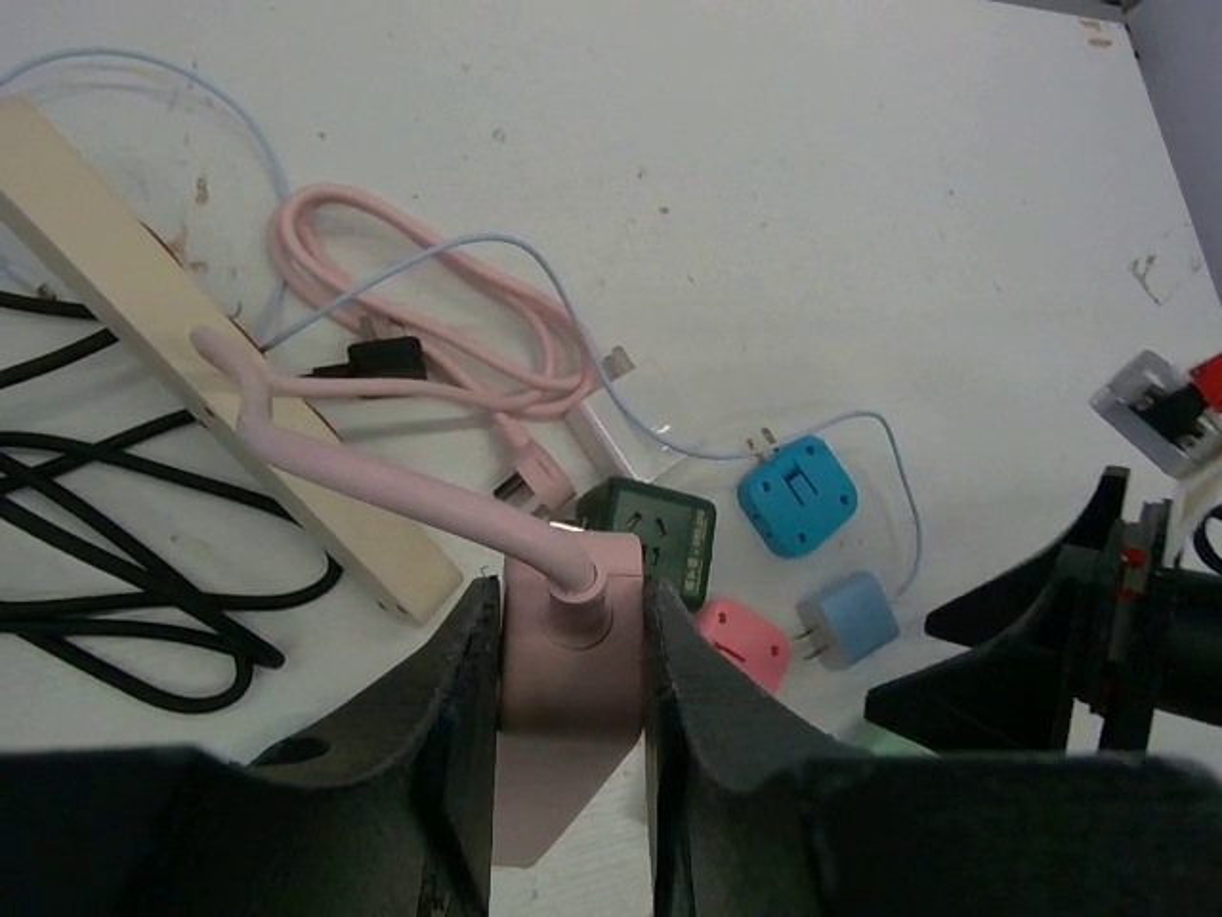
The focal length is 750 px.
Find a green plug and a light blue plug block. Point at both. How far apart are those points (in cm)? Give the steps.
Green plug: at (673, 524), depth ≈ 35.3 cm
Light blue plug block: at (846, 619), depth ≈ 41.0 cm
Offset in the image plane ≈ 11.5 cm
Depth offset = 41.0 - 35.3 = 5.7 cm
Distance = √(offset in the image plane² + depth offset²) = √(11.5² + 5.7²) = 12.8 cm
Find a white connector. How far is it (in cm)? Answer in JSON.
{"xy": [617, 447], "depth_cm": 38.4}
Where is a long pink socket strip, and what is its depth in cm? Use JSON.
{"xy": [422, 497], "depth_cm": 11.1}
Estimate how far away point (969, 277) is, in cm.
54.6
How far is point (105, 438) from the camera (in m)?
0.323
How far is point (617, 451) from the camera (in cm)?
38.3
